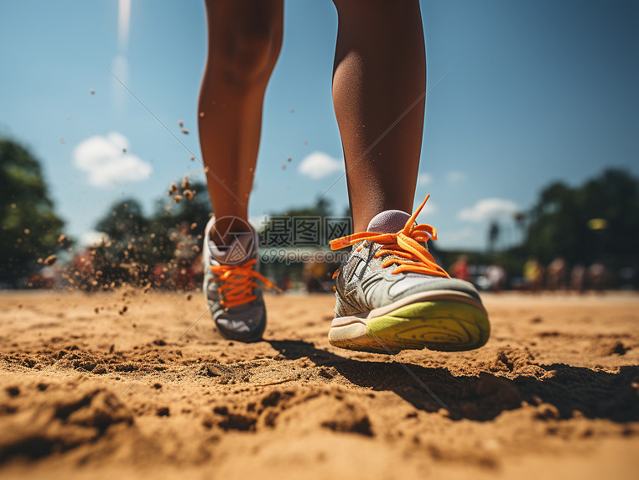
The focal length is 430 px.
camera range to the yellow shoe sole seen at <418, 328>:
359 mm
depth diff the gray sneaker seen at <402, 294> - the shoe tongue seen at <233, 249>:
-286 mm
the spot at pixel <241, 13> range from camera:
577 mm
